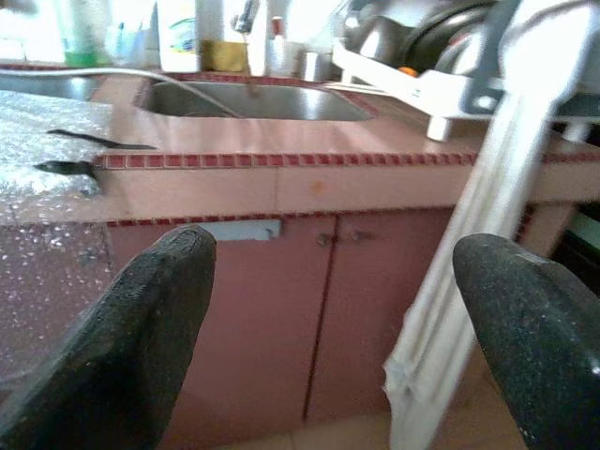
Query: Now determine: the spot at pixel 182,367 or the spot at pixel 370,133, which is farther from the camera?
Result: It would be the spot at pixel 370,133.
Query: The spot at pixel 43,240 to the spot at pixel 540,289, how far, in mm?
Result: 481 millimetres or so.
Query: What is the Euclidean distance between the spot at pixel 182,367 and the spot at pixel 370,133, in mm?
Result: approx 530 millimetres
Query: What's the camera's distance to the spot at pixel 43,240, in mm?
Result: Looks like 419 millimetres.
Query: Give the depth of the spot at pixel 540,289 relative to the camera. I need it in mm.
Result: 70 millimetres.
